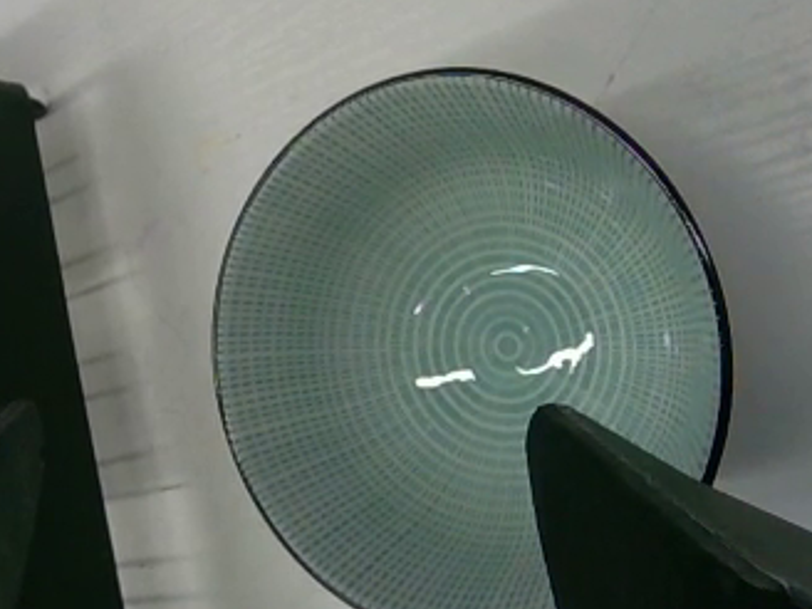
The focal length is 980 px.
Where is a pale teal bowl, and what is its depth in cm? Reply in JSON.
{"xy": [471, 357], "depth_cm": 24.2}
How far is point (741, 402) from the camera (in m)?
0.211
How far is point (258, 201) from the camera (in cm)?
21.3
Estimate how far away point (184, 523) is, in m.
0.310
